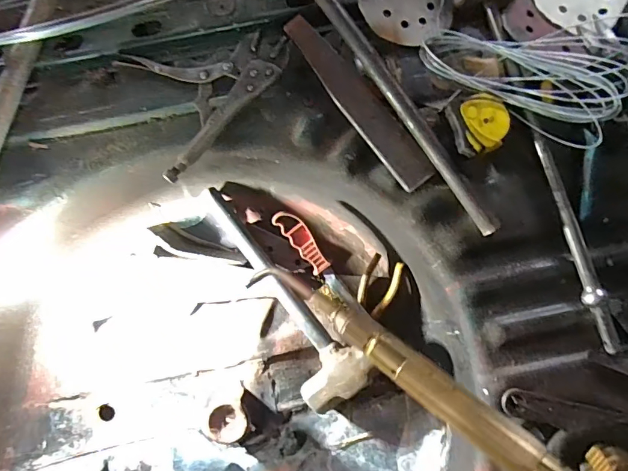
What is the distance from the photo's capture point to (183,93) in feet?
1.752

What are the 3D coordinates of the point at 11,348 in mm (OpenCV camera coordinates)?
(-400, 150, 582)

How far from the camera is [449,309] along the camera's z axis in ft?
1.766

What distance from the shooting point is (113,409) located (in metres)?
0.638

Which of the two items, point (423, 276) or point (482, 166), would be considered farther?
point (423, 276)

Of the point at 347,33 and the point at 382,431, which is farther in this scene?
the point at 382,431

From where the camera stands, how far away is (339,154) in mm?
529

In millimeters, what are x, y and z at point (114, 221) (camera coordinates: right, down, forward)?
(-283, -19, 624)

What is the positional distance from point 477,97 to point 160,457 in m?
0.619

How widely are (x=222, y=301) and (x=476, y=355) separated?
343 mm

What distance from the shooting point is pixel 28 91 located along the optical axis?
1.794 ft

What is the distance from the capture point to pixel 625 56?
1.544 ft

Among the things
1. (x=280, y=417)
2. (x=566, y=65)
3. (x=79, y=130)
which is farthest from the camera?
(x=280, y=417)

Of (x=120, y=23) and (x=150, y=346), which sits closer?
(x=120, y=23)

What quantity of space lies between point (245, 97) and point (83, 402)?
0.494 meters

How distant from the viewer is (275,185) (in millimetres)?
630

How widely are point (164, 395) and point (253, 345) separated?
146mm

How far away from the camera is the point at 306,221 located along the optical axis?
659mm

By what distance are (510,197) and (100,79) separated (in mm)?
525

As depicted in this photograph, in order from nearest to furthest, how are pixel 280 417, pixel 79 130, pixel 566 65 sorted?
pixel 566 65, pixel 79 130, pixel 280 417

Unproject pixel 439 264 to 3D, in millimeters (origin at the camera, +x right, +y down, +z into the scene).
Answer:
(148, 34, 519)

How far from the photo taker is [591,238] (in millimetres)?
517

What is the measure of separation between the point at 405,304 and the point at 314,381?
0.166 meters
